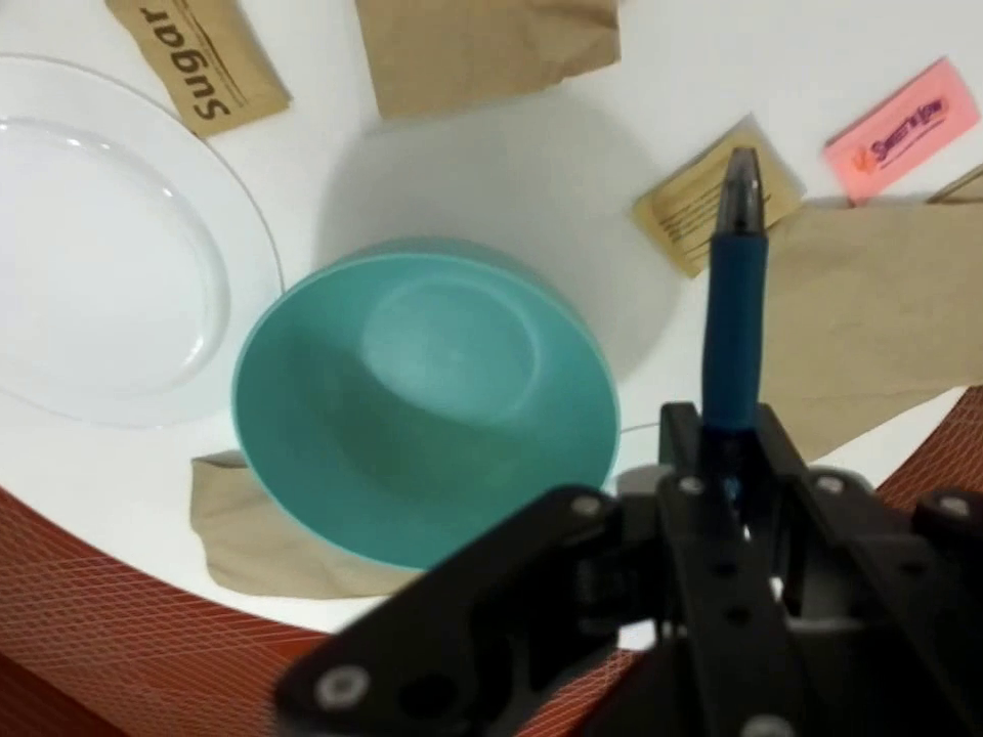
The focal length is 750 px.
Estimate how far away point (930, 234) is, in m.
0.354
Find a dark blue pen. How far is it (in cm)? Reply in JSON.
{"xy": [738, 247], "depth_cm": 14.7}
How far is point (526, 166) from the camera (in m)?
0.336
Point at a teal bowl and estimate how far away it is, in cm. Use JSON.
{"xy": [424, 400], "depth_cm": 38.7}
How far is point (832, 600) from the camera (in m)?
0.108
